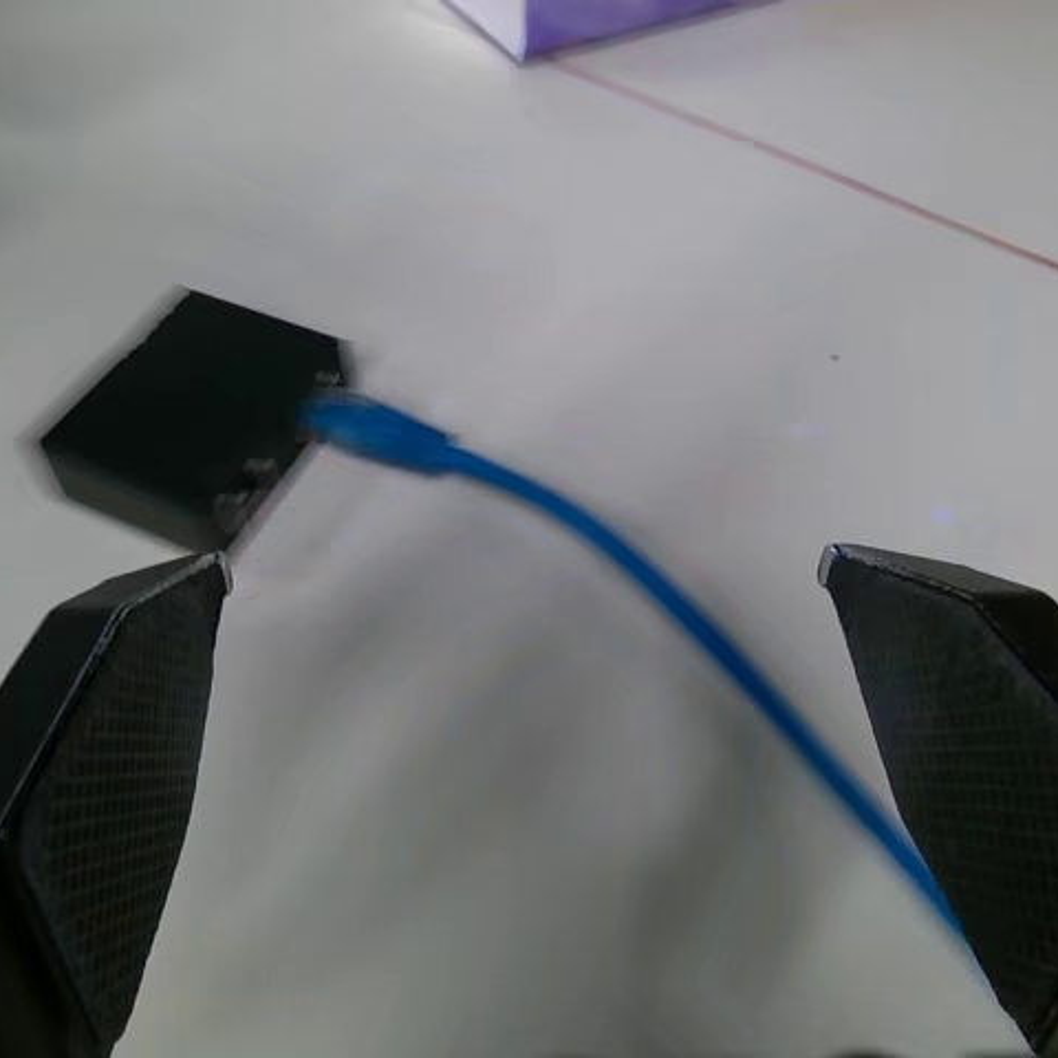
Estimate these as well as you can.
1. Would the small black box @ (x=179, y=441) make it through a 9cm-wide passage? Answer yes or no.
Yes
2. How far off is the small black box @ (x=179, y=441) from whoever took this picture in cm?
17.5
